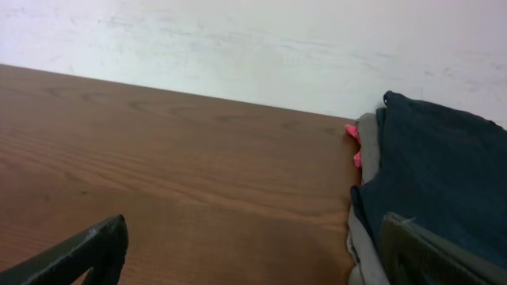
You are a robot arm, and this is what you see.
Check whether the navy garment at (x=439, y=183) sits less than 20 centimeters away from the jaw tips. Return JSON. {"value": false}
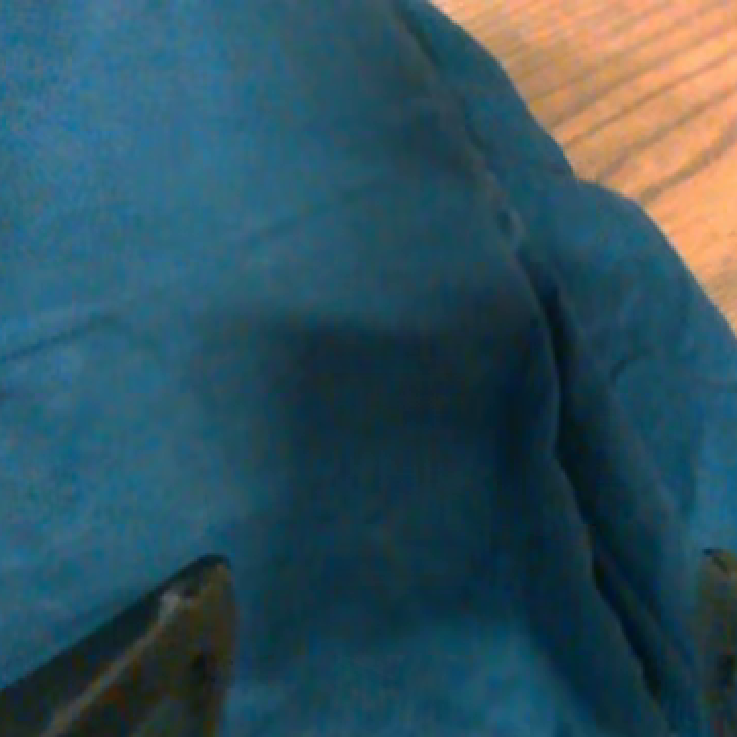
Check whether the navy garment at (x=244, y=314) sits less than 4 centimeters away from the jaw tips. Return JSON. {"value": false}
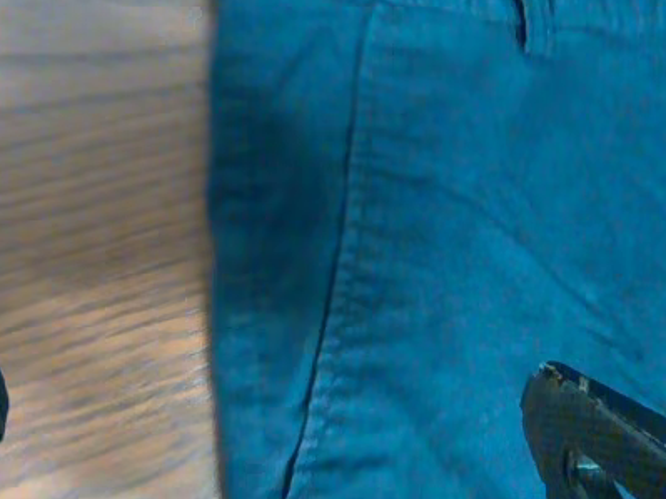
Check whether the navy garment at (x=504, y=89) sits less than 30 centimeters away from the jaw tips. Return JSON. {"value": true}
